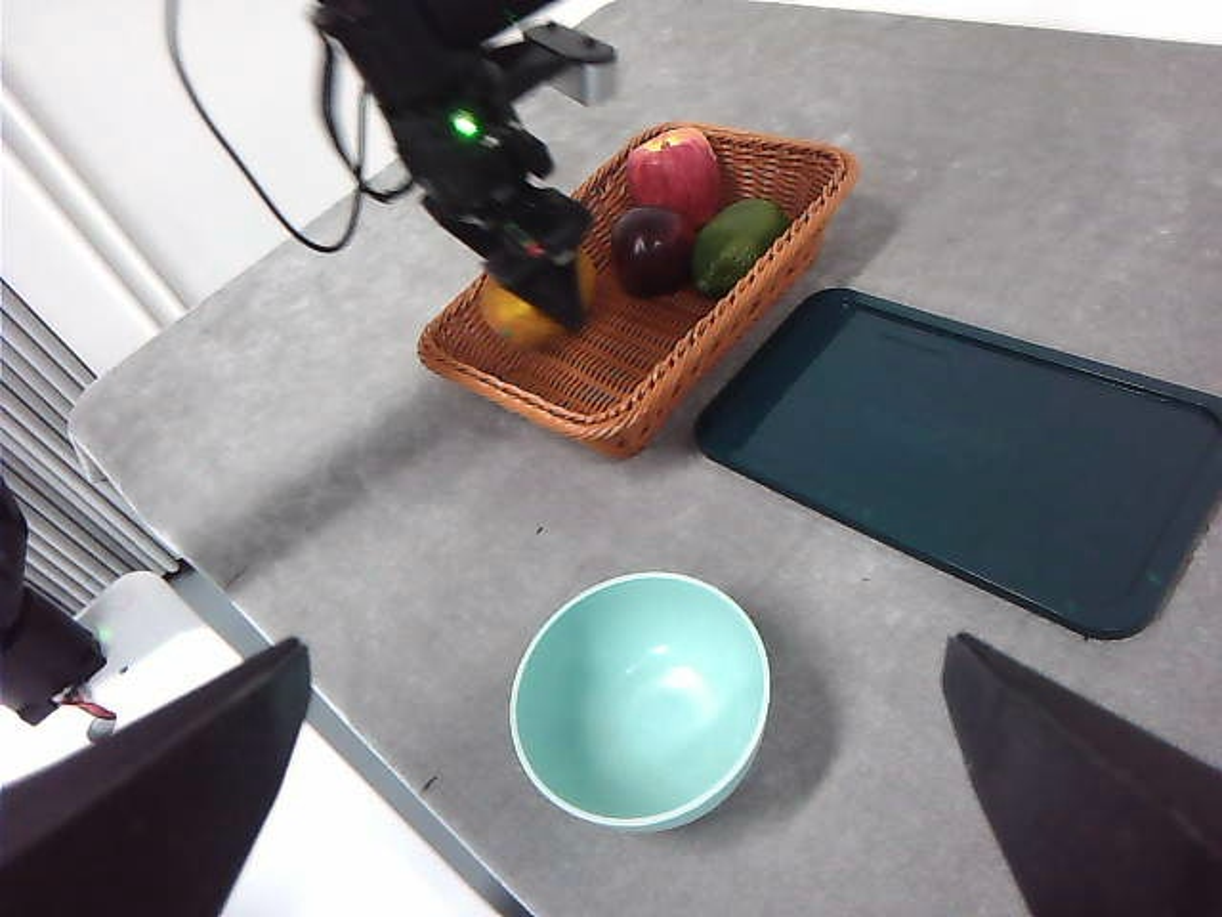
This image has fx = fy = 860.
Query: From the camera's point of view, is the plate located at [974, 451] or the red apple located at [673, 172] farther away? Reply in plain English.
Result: Between the red apple located at [673, 172] and the plate located at [974, 451], the one lying at greater depth is the red apple.
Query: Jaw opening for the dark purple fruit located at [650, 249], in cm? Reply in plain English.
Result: The dark purple fruit located at [650, 249] has a width of 5.6 centimetres.
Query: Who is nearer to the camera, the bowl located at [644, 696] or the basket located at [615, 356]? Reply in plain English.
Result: Of the bowl located at [644, 696] and the basket located at [615, 356], nearest the camera position is the bowl.
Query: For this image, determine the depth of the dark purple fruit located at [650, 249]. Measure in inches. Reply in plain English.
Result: The z-distance from the camera to the dark purple fruit located at [650, 249] is 23.2 inches.
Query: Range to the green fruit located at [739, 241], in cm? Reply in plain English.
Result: Relative to the camera, the green fruit located at [739, 241] sits at a depth of 56.7 centimetres.
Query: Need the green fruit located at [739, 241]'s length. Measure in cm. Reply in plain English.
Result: Based on the photo, the length of the green fruit located at [739, 241] is estimated at 7.5 centimetres.
